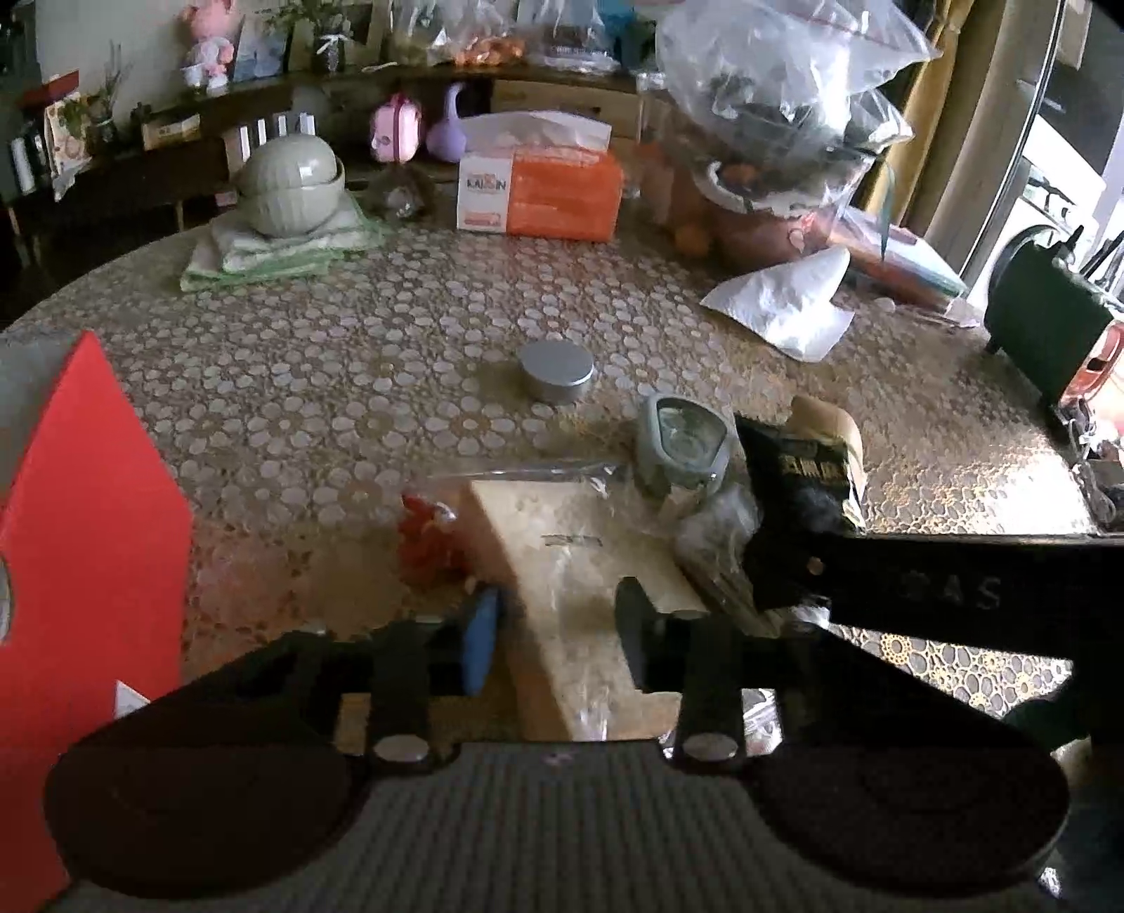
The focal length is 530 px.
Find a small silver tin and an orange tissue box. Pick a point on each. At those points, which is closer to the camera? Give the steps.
Small silver tin: pixel (556, 373), depth ≈ 27.3 cm
Orange tissue box: pixel (541, 190), depth ≈ 37.1 cm
Depths: 27.3 < 37.1
Answer: small silver tin
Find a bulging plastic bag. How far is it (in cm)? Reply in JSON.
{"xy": [780, 106], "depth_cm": 28.7}
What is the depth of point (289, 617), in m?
0.182
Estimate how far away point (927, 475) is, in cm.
28.6
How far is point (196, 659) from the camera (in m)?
0.162
